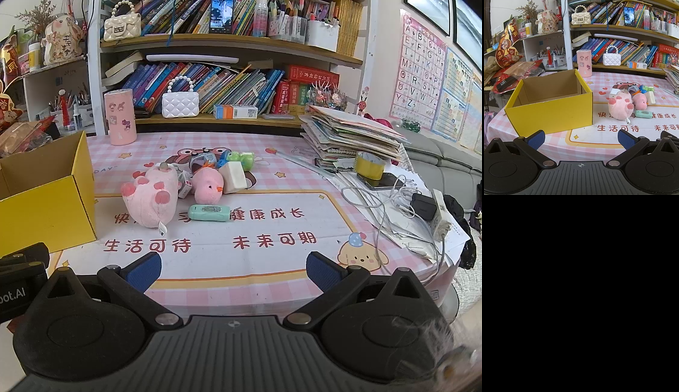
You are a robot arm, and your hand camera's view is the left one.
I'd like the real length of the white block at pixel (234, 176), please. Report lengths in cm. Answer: 5.7
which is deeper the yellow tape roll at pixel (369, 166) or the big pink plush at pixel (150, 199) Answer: yellow tape roll
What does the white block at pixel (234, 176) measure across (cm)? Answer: 3.9
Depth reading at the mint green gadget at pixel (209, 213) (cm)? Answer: 36.1
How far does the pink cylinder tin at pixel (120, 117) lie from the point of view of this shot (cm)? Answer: 56.3
